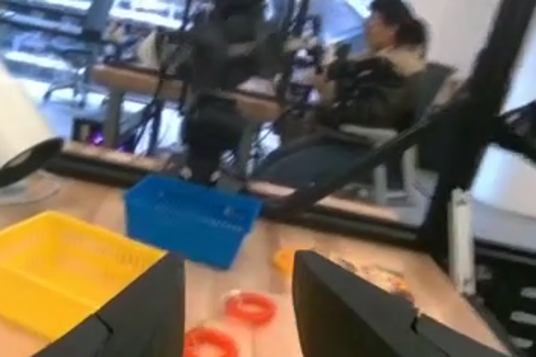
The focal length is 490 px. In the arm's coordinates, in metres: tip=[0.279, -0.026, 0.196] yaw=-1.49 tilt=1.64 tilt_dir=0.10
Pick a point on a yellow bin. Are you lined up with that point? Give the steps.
Yellow bin: pixel (56, 265)
Where the gripper would land, going straight down: below the image
Error right in the image: about -0.117 m
Error up in the image: about 0.341 m
Image right, in the arm's axes = (cos(yaw), sin(yaw)) = (cos(-1.49), sin(-1.49)) = (0.081, -0.997)
Image up, in the arm's axes = (-sin(yaw), cos(yaw)) = (0.997, 0.081)
Move = error right * image right + error up * image up = -0.117 * (0.081, -0.997) + 0.341 * (0.997, 0.081) = (0.331, 0.144) m
Target = tip + move = (0.279, -0.026) + (0.331, 0.144) = (0.610, 0.118) m
Length of the move = sqrt(0.331^2 + 0.144^2) = 0.361 m
Lined up (within 0.02 m)? 0.361 >= 0.02, so no
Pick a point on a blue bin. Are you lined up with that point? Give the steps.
Blue bin: pixel (191, 220)
Where the gripper would land, going straight down: below the image
Error right in the image: about 0.007 m
Error up in the image: about 0.419 m
Image right, in the arm's axes = (cos(yaw), sin(yaw)) = (cos(-1.49), sin(-1.49)) = (0.081, -0.997)
Image up, in the arm's axes = (-sin(yaw), cos(yaw)) = (0.997, 0.081)
Move = error right * image right + error up * image up = 0.007 * (0.081, -0.997) + 0.419 * (0.997, 0.081) = (0.418, 0.027) m
Target = tip + move = (0.279, -0.026) + (0.418, 0.027) = (0.697, 0.001) m
Length of the move = sqrt(0.418^2 + 0.027^2) = 0.419 m
Lined up (within 0.02 m)? 0.419 >= 0.02, so no
